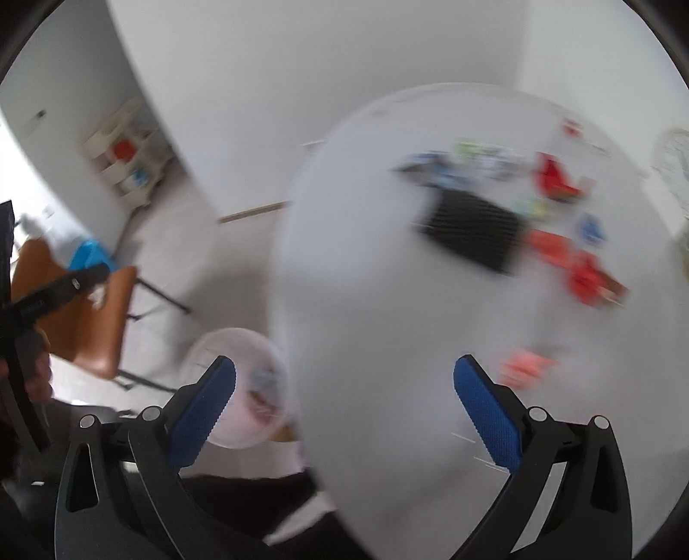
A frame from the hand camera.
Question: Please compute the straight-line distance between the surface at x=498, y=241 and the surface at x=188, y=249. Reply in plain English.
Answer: Looks like 156 centimetres.

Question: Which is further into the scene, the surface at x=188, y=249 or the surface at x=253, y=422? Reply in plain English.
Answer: The surface at x=188, y=249 is further.

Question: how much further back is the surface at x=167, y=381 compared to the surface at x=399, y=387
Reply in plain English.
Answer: by 77 centimetres

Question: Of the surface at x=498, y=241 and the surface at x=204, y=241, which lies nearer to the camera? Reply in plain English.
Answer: Looks like the surface at x=498, y=241.

